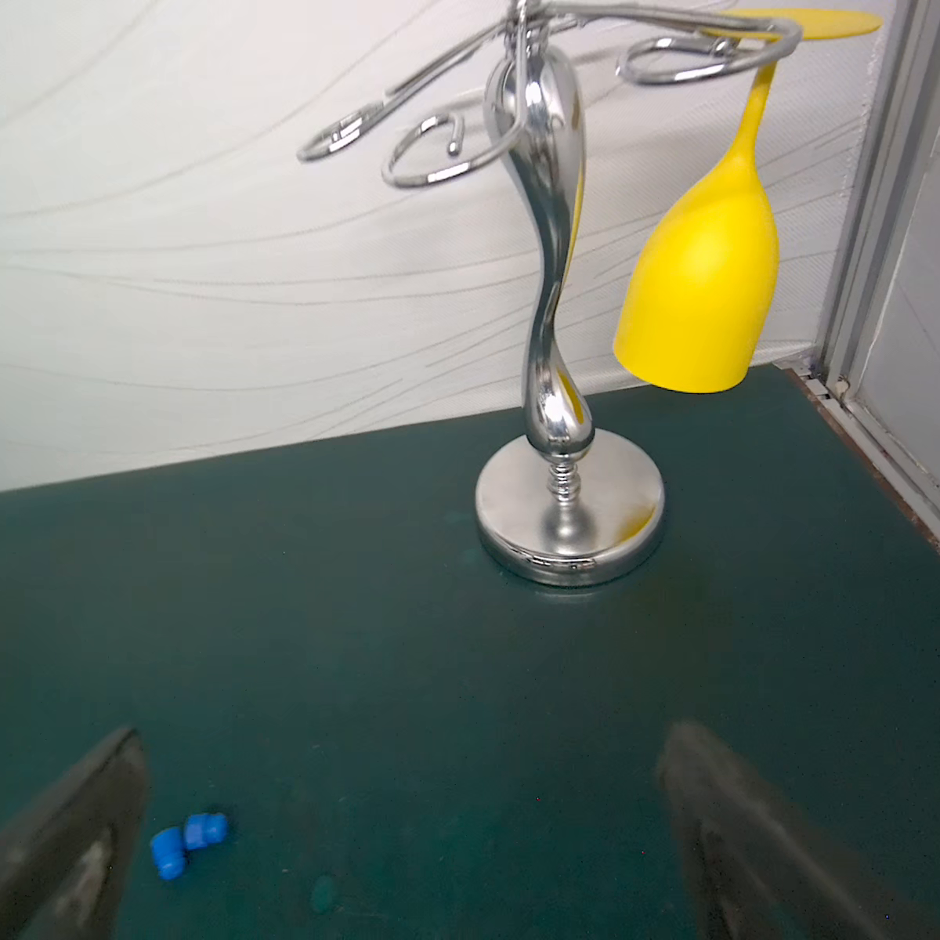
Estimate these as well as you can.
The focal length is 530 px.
Looking down the gripper's axis, the fingertips are behind the blue stopper at (171, 840) by 120 mm.
Relative to the end effector, the blue stopper at (171, 840) falls on the left.
